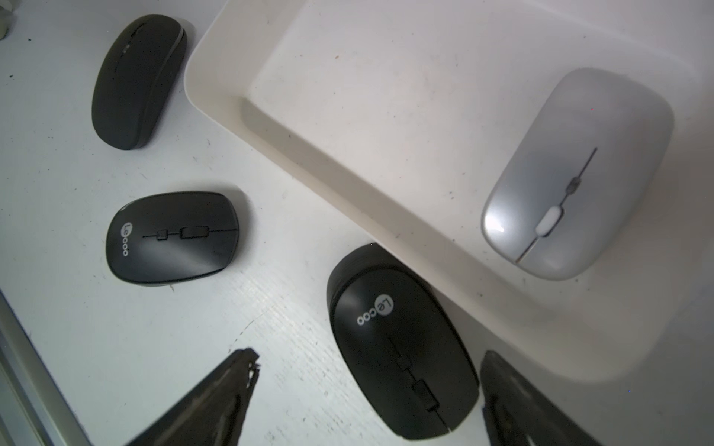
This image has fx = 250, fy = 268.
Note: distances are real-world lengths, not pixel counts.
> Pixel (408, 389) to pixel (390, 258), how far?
It comes to 2.3 inches.
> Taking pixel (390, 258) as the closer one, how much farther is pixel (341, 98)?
Just about 1.8 inches.
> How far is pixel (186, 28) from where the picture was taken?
About 8.6 inches from the camera.
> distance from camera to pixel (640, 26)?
Pixel (640, 26) sits about 5.7 inches away.
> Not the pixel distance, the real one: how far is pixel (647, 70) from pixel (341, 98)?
Estimated: 7.0 inches.
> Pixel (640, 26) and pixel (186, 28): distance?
The distance is about 12.8 inches.
